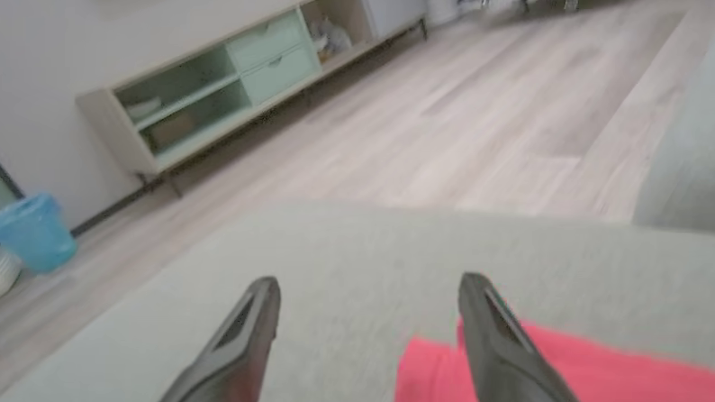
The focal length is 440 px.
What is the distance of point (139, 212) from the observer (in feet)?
6.611

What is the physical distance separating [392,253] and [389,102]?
1.785m

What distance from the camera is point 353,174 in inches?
59.82

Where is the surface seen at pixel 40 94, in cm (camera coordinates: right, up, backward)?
(-130.4, 43.6, -187.9)

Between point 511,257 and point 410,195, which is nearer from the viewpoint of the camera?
point 511,257

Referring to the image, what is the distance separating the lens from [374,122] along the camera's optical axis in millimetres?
1901

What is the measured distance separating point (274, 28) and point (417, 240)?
79.12 inches

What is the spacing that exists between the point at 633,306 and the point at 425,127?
1466mm

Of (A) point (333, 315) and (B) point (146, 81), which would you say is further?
(B) point (146, 81)

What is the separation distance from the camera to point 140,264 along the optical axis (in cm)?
149.9

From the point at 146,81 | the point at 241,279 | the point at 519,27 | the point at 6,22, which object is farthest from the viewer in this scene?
the point at 519,27

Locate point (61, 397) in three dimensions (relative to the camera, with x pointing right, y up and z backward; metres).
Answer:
(-0.236, -0.155, -0.337)

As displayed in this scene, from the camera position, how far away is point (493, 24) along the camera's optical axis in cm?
269.5

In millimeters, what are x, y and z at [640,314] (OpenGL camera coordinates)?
(149, -59, -225)

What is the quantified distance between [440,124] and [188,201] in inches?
42.52

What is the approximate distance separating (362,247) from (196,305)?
6.17 inches

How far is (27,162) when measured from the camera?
6.145 feet

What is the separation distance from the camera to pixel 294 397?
248 millimetres

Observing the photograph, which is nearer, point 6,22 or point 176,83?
point 6,22

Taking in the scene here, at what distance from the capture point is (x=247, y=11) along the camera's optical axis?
2443mm

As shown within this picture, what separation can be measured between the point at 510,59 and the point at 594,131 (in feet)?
2.967

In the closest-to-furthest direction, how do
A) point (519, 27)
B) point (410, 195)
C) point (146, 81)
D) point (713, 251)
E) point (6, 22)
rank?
point (713, 251), point (410, 195), point (6, 22), point (146, 81), point (519, 27)

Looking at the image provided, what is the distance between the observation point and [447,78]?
2085mm
